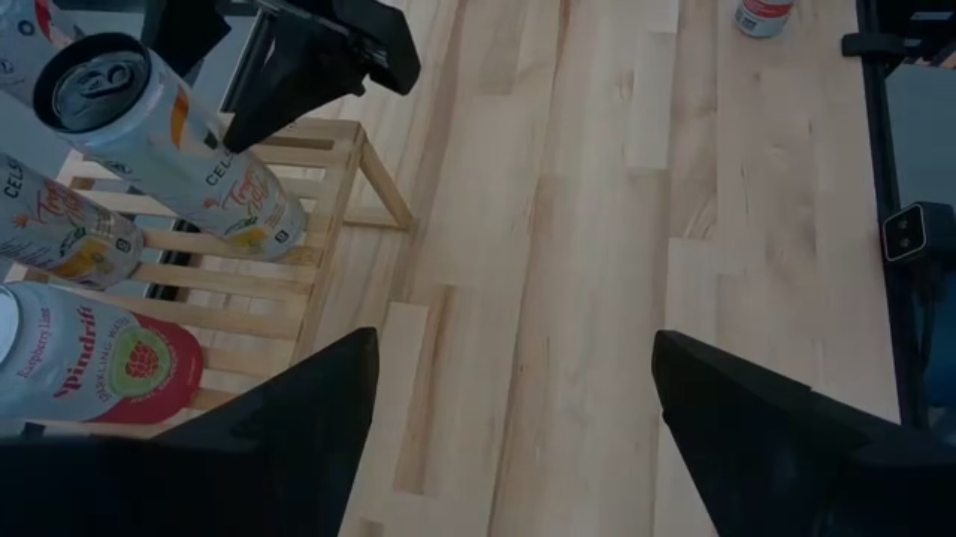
Prompt: If the left and right halves of the photo were swapped, would the white canned beverage at [111, 96] end up in the right half?
Response: yes

Prompt: Sweeping upward from the bottom border of the picture, would the white canned beverage at [111, 96] be reached before the white can at [100, 364]?
Response: no

Prompt: To get the white canned beverage at [111, 96] more centred, should the arm rotate the camera a bit right?
Response: no

